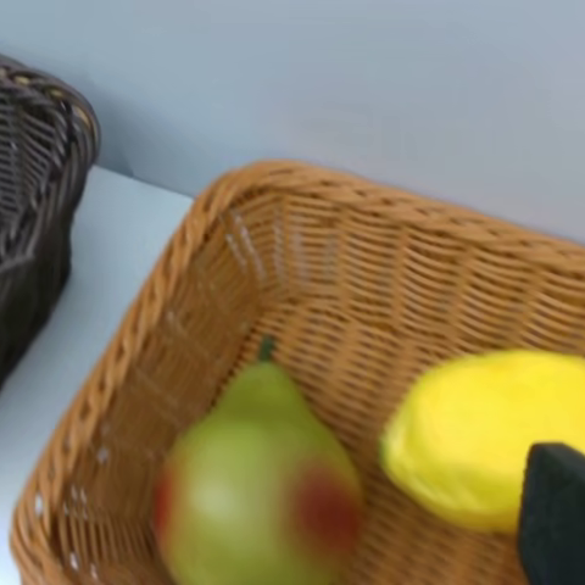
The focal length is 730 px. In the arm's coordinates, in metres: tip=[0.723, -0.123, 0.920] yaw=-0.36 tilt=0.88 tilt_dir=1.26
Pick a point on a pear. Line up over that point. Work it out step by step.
Pear: pixel (260, 477)
Where the gripper would land: (248, 580)
Offset right in the image ≈ 0.005 m
Offset up in the image ≈ 0.027 m
Image right, in the arm's axes = (cos(yaw), sin(yaw)) = (cos(-0.36), sin(-0.36)) = (0.936, -0.352)
Image up, in the arm's axes = (-sin(yaw), cos(yaw)) = (0.352, 0.936)
Move = offset right · image right + offset up · image up = 0.005 · (0.936, -0.352) + 0.027 · (0.352, 0.936) = (0.014, 0.024) m
Goal = tip + move = (0.723, -0.123) + (0.014, 0.024) = (0.737, -0.099) m
Distance to move = √(0.014² + 0.024²) = 0.028 m
Lined up before the move (within 0.02 m)? 0.028 ≥ 0.02, so no
